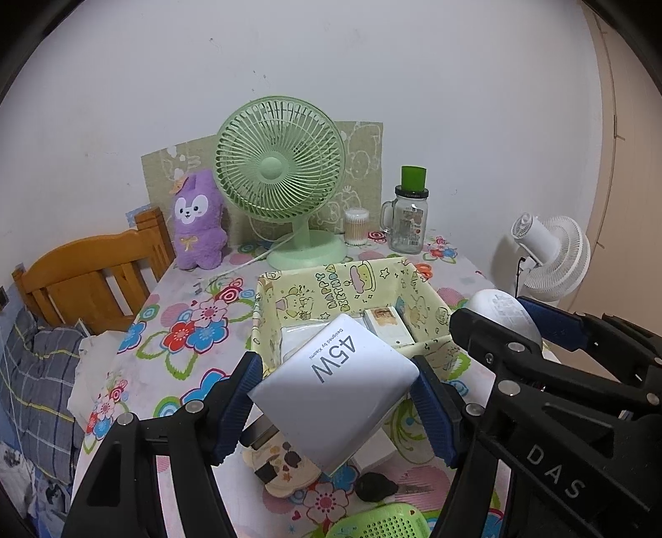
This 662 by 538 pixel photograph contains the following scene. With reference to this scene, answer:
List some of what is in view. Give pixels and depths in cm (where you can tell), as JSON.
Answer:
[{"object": "small cream box", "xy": [388, 325], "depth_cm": 32.2}, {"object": "white charger box", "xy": [334, 381], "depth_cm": 9.0}, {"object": "white wrapped packet", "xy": [297, 338]}]

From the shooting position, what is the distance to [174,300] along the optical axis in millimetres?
433

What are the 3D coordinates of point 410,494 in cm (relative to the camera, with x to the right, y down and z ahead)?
(7.4, 20.5, 15.9)

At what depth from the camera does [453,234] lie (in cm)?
70.9

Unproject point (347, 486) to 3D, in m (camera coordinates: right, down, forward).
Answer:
(0.015, 0.199, 0.173)

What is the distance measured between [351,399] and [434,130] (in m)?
0.670

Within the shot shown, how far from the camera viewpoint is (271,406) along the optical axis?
8.2 cm

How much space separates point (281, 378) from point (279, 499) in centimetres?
18.4

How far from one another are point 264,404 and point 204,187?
54.2 cm

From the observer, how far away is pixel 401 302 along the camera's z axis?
1.106ft

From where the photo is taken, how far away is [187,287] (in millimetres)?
468

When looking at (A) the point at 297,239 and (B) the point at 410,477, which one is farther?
(A) the point at 297,239

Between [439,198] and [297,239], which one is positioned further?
[439,198]

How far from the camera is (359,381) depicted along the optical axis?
90mm

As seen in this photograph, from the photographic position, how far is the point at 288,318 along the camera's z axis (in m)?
0.341

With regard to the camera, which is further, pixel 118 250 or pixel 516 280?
pixel 516 280

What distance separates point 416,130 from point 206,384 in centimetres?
67.5

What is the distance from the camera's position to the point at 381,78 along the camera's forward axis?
472 millimetres
